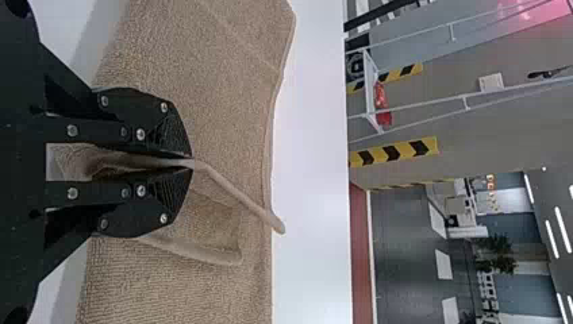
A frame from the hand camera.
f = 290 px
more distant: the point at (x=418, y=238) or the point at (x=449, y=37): point at (x=418, y=238)
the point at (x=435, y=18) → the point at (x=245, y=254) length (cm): 243
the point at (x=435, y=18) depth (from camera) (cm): 212
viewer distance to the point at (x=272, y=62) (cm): 35
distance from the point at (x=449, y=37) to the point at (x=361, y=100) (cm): 73
